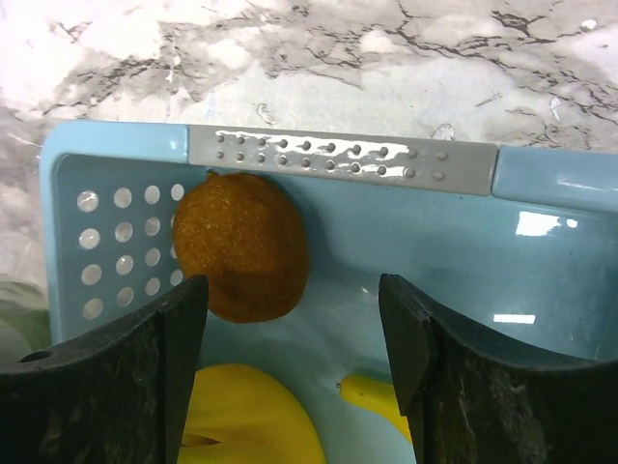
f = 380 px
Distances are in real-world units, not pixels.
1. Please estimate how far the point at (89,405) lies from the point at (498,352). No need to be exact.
0.08 meters
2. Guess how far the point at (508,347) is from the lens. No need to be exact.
0.07 meters
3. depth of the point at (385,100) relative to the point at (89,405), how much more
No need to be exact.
0.10 meters
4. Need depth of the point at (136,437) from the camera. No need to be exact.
0.08 meters
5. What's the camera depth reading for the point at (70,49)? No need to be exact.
0.23 meters
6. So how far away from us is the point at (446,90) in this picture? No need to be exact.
0.16 meters
